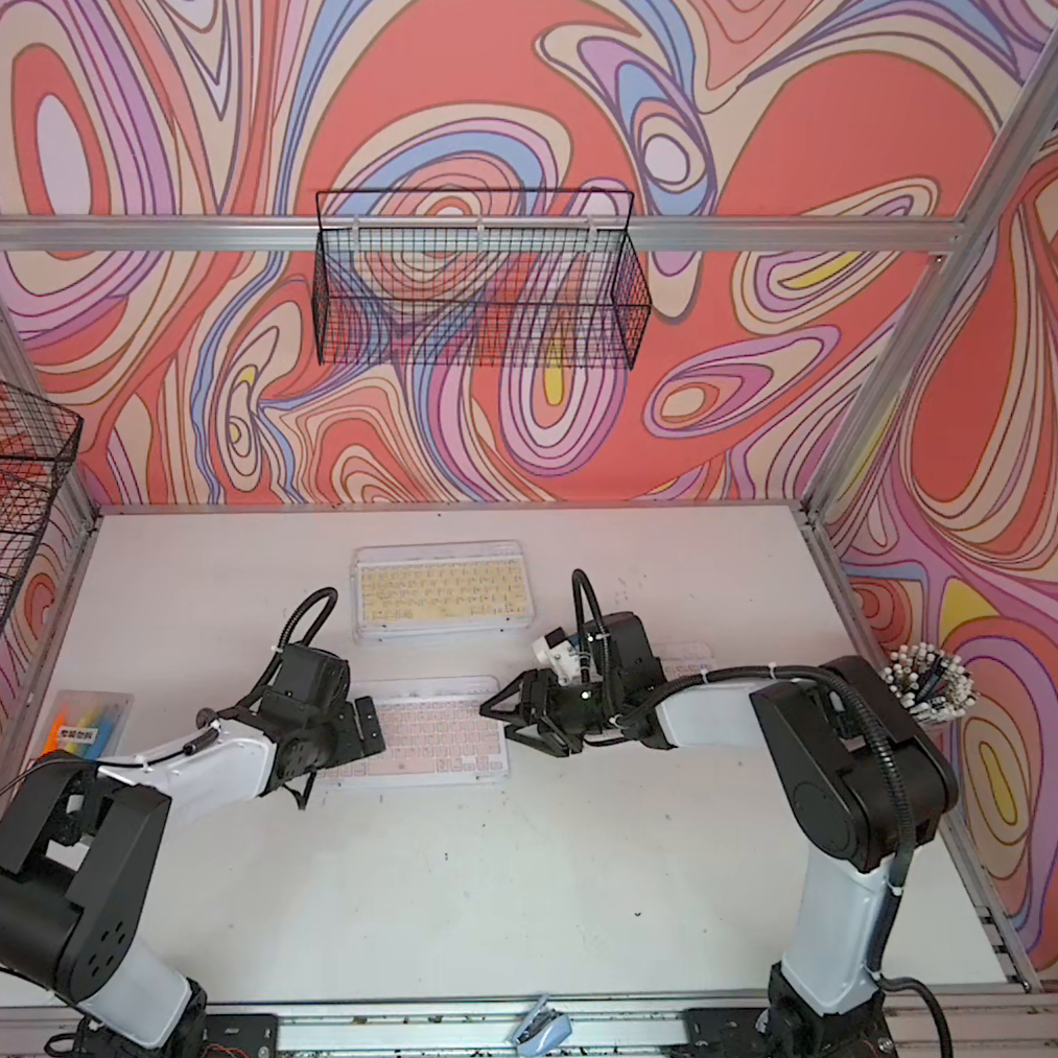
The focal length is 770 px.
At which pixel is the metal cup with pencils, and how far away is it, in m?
(932, 681), 0.844 m
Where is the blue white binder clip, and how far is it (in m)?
(543, 1030), 0.749 m
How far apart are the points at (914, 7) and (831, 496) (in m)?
0.654
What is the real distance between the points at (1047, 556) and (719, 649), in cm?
37.2
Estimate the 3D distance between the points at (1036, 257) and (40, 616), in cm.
133.2
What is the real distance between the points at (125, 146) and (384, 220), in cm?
29.6
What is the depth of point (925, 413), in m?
1.023
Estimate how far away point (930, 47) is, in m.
0.789
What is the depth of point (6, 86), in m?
0.800
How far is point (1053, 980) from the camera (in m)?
0.824
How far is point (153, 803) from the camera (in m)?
0.476
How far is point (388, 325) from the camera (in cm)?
102.9
